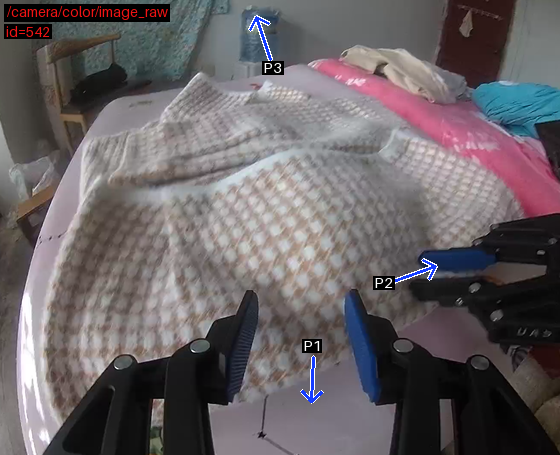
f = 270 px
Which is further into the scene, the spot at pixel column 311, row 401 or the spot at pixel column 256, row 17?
the spot at pixel column 256, row 17
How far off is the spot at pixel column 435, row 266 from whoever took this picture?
~170 mm
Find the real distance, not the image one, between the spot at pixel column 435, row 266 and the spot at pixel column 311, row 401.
~129 mm
